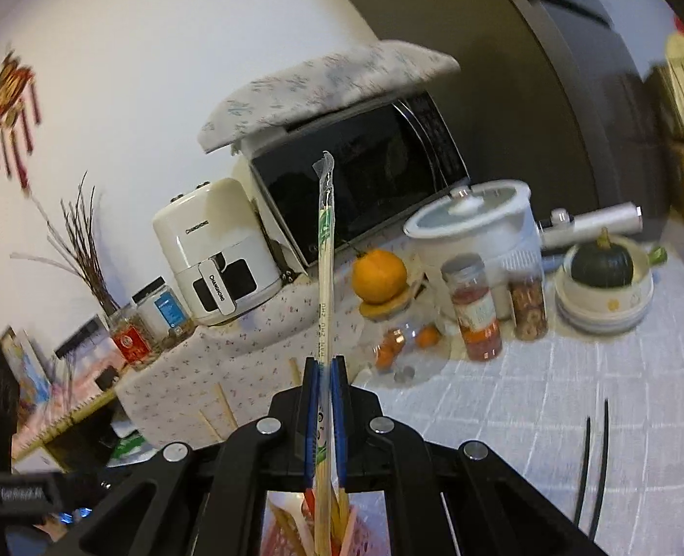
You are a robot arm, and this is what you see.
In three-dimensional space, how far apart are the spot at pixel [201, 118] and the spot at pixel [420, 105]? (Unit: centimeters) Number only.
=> 62.4
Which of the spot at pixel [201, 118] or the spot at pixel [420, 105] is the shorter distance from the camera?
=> spot at pixel [420, 105]
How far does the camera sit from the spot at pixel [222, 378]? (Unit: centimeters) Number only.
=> 60.3
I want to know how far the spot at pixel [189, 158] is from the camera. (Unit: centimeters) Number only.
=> 75.5
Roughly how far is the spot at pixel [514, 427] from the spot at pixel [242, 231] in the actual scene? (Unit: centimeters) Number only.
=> 59.8
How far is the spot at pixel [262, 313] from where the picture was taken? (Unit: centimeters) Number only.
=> 61.7
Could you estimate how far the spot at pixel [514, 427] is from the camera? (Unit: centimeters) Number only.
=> 26.3
